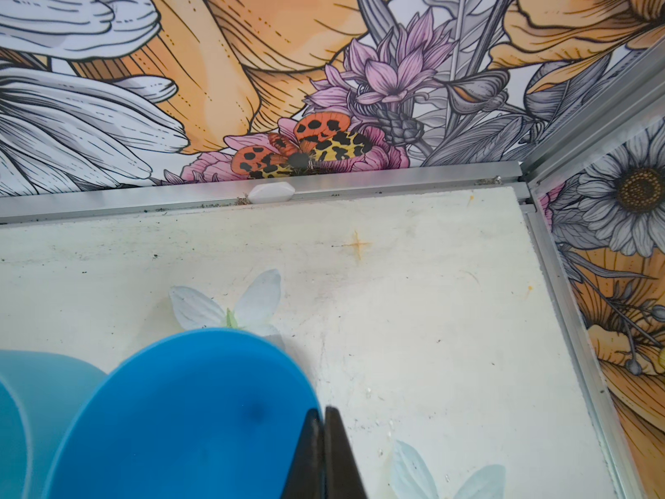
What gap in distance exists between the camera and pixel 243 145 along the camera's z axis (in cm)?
28.0

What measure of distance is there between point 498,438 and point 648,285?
0.698 ft

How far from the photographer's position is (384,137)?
0.997ft

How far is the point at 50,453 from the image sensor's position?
0.086m

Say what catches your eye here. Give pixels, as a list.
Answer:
- blue glass [190, 411]

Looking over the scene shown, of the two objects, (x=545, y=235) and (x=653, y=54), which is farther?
(x=545, y=235)

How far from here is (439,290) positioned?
295mm

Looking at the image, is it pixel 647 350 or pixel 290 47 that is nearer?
pixel 290 47

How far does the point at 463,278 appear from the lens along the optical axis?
0.302 meters

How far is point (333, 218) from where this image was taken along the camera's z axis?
1.002 feet

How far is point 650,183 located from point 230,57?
0.396 m

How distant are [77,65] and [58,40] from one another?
16 millimetres

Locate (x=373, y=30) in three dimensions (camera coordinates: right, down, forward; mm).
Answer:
(27, -140, 201)

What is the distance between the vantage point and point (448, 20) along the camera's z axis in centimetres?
20.5

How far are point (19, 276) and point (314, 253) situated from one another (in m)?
0.275

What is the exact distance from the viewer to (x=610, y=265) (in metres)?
0.324

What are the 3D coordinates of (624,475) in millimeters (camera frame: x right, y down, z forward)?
(317, 228, 302)

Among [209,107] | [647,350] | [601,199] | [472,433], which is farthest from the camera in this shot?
[601,199]
